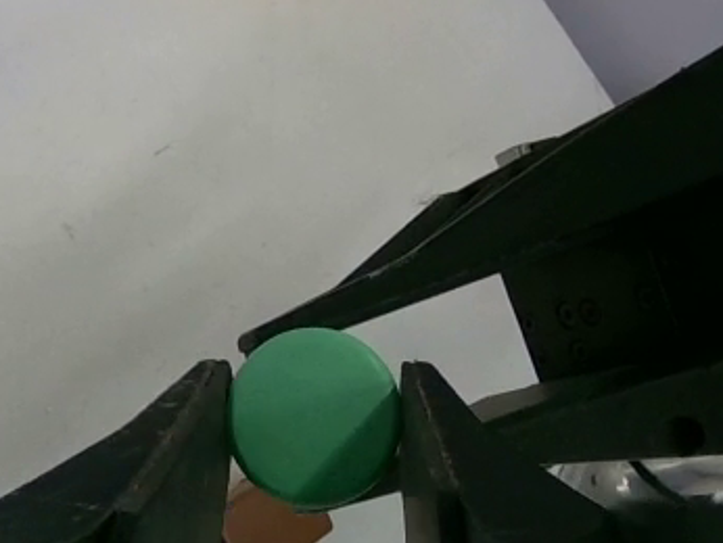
farther one between the surface at (184, 529) and the surface at (364, 97)	the surface at (364, 97)
camera range to the surface at (210, 245)	376 mm
Distance (the surface at (347, 257), the surface at (471, 303))	90 mm
the surface at (289, 496) range from camera	134 mm
true distance the surface at (364, 97) to the surface at (289, 496)	374 mm
